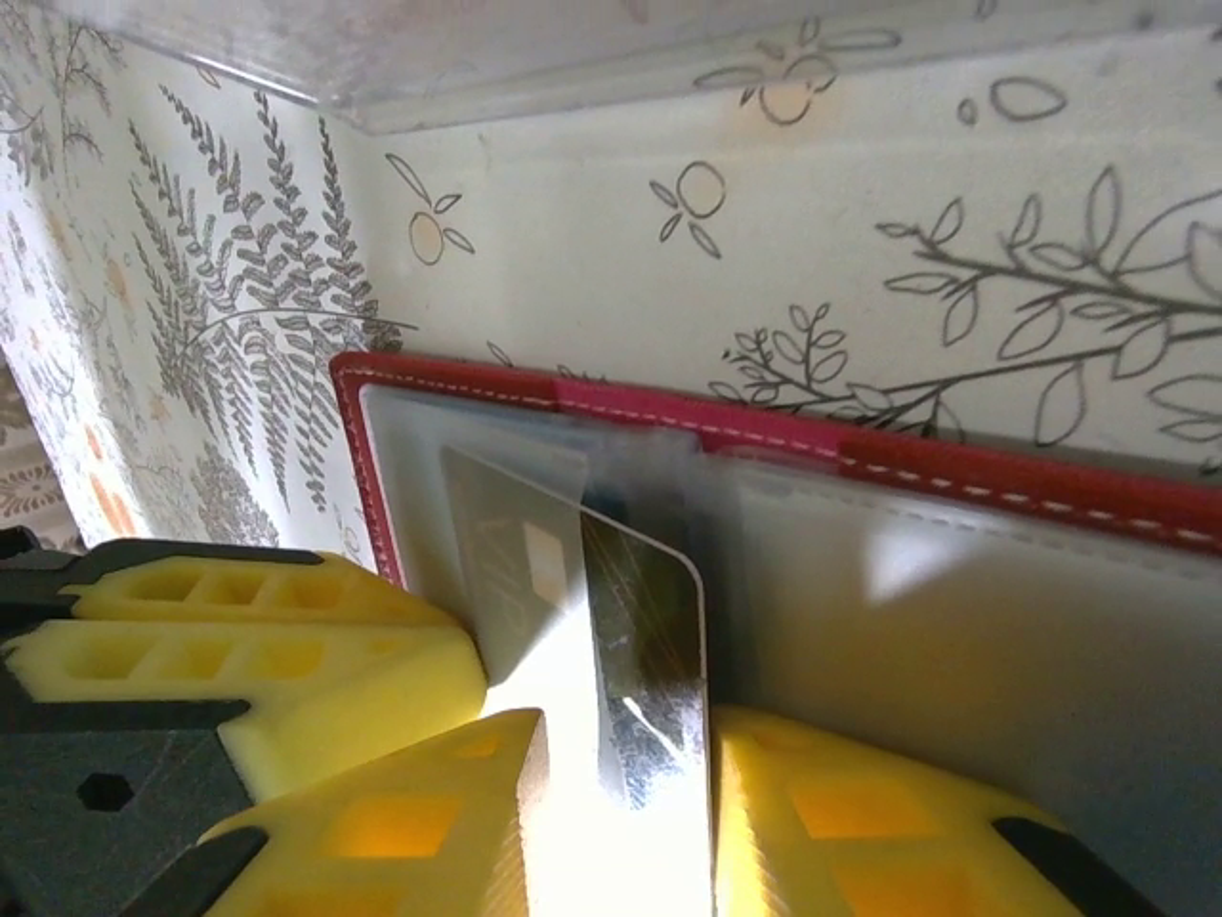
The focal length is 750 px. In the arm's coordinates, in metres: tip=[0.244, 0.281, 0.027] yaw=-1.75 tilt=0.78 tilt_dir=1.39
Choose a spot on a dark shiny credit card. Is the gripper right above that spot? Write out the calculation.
Dark shiny credit card: pixel (650, 640)
Spot straight below the gripper: (640, 730)
Offset right in the picture: about 0.002 m
Offset up in the picture: about 0.016 m
Picture right, in the arm's axes = (cos(yaw), sin(yaw)) = (cos(-1.75), sin(-1.75)) = (-0.178, -0.984)
Picture up, in the arm's axes = (-sin(yaw), cos(yaw)) = (0.984, -0.178)
Move = offset right * picture right + offset up * picture up = 0.002 * (-0.178, -0.984) + 0.016 * (0.984, -0.178) = (0.015, -0.005) m
Target = tip + move = (0.244, 0.281) + (0.015, -0.005) = (0.259, 0.276) m
Length of the move = sqrt(0.015^2 + (-0.005)^2) = 0.016 m
Lined up (within 0.02 m)? 0.016 < 0.02, so yes
